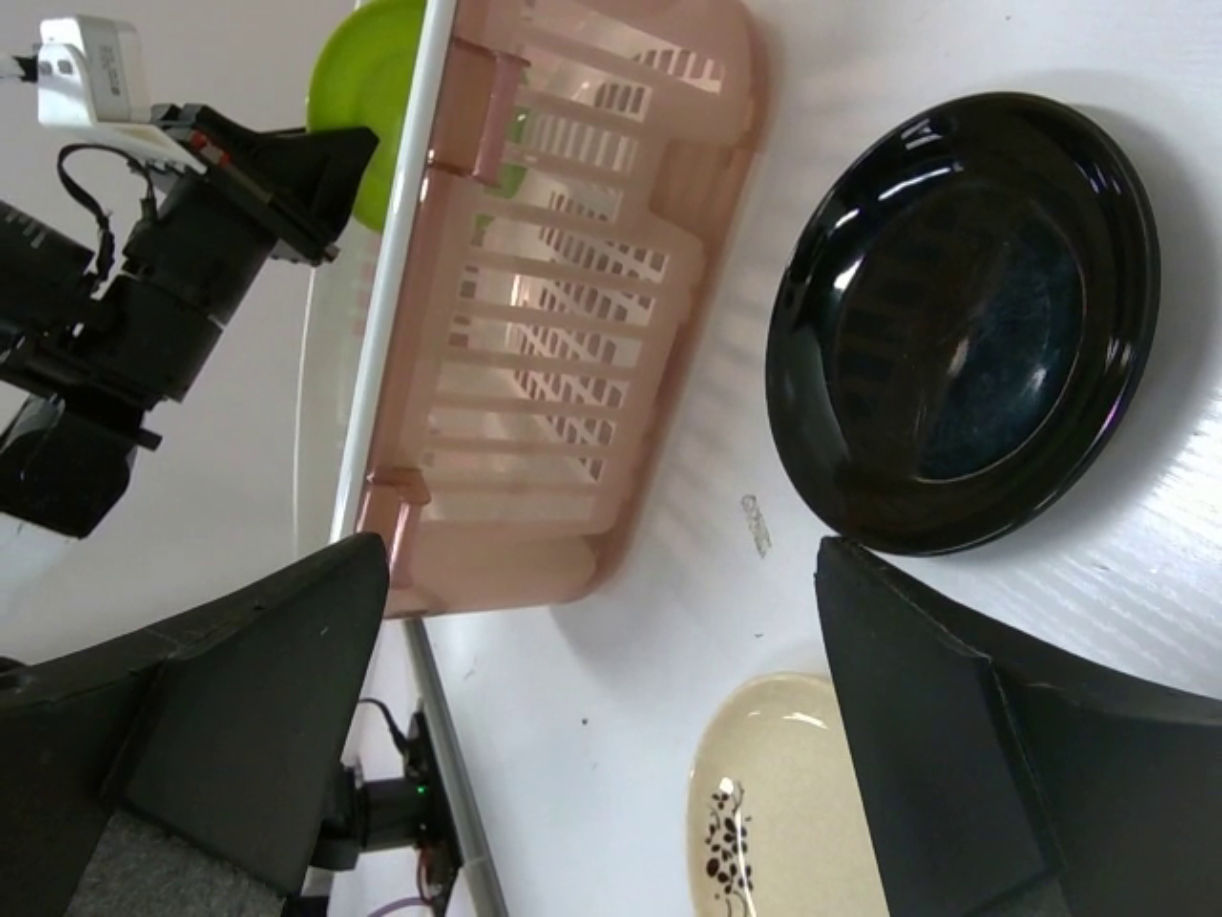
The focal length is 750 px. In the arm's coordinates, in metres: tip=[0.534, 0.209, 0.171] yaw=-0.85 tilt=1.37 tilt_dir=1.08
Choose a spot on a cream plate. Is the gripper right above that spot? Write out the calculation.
Cream plate: at (783, 803)
Going straight down, the gripper lands at: (1042, 591)
Gap right in the image ≈ -0.120 m
Gap up in the image ≈ -0.072 m
Image right, in the arm's axes = (cos(yaw), sin(yaw)) = (cos(-0.85), sin(-0.85)) = (0.660, -0.751)
Image up, in the arm's axes = (-sin(yaw), cos(yaw)) = (0.751, 0.660)
Move = gap right * image right + gap up * image up = -0.120 * (0.660, -0.751) + (-0.072) * (0.751, 0.660) = (-0.133, 0.043) m
New position = tip + move = (0.534, 0.209) + (-0.133, 0.043) = (0.401, 0.252) m
Length of the move = sqrt((-0.133)^2 + 0.043^2) = 0.140 m
Lined up (within 0.02 m)? 0.140 >= 0.02, so no
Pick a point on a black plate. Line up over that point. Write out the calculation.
Black plate: at (965, 316)
Going straight down, the gripper lands at: (1042, 591)
Gap right in the image ≈ -0.006 m
Gap up in the image ≈ 0.089 m
Image right, in the arm's axes = (cos(yaw), sin(yaw)) = (cos(-0.85), sin(-0.85)) = (0.660, -0.751)
Image up, in the arm's axes = (-sin(yaw), cos(yaw)) = (0.751, 0.660)
Move = gap right * image right + gap up * image up = -0.006 * (0.660, -0.751) + 0.089 * (0.751, 0.660) = (0.063, 0.063) m
New position = tip + move = (0.534, 0.209) + (0.063, 0.063) = (0.597, 0.272) m
Length of the move = sqrt(0.063^2 + 0.063^2) = 0.089 m
Lined up already (within 0.02 m)? 0.089 >= 0.02, so no
